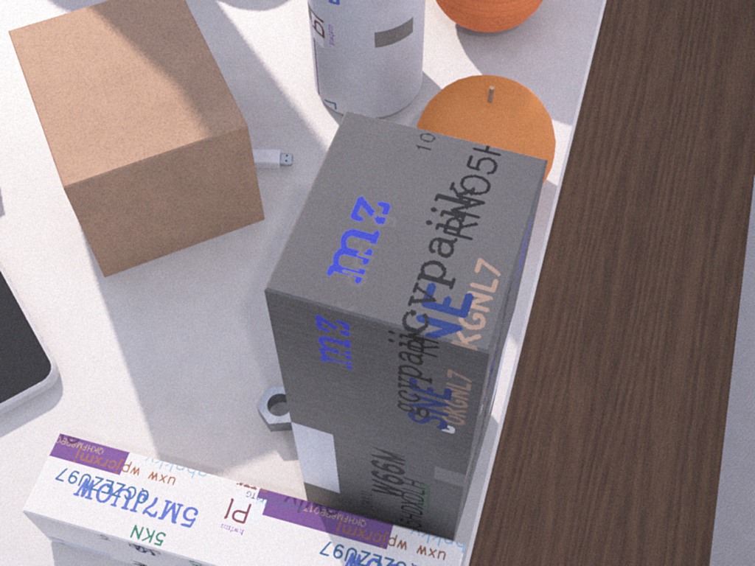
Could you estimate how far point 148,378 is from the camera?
499 millimetres

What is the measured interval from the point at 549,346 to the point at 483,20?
2.976 feet

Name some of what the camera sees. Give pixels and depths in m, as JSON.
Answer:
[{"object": "box", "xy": [400, 316], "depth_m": 0.286}]

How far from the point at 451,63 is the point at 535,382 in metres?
0.87

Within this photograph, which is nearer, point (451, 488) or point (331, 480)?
point (451, 488)

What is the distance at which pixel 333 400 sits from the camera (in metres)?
0.34

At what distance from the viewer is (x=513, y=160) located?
0.32m

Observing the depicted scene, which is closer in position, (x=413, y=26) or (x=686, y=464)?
(x=413, y=26)

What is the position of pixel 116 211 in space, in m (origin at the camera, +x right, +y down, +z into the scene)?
(-0.131, -0.036, 0.492)

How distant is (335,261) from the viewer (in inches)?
11.66

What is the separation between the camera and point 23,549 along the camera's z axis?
454 mm

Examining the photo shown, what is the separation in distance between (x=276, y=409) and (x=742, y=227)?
1.24 m

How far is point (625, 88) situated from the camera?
5.602 ft

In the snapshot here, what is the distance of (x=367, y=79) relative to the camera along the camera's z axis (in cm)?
55.5

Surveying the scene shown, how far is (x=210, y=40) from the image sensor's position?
2.048 feet

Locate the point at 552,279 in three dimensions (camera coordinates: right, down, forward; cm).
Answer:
(26.9, -0.5, 150.3)

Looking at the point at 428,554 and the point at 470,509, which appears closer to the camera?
the point at 428,554

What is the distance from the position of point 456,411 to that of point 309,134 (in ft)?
0.99
